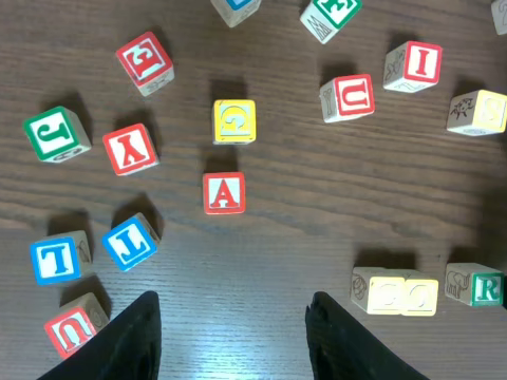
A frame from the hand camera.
The gap from the gripper tips to the green-lettered block near (474, 281) is around 278 mm.
From the hand camera's perspective, the yellow block near (235, 122) is offset from the gripper centerline by 6 mm up.
Laterally, the yellow block near (235, 122) lies away from the gripper tips by 3 mm right.
